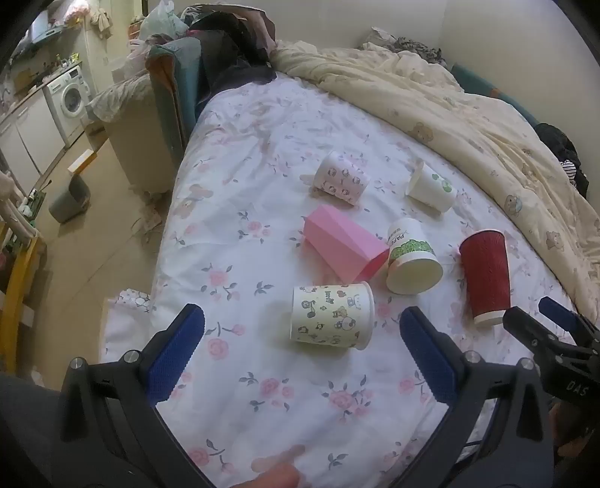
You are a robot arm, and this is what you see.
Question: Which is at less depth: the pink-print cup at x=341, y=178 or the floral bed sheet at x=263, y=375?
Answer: floral bed sheet

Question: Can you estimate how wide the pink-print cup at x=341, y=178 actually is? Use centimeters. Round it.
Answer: 7

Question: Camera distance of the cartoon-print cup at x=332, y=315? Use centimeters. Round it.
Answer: 19

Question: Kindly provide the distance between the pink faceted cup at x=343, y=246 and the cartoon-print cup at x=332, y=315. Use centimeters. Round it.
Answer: 8

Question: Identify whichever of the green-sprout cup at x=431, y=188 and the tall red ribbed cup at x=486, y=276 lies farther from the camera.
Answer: green-sprout cup

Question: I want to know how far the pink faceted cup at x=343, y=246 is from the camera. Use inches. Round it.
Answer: 10

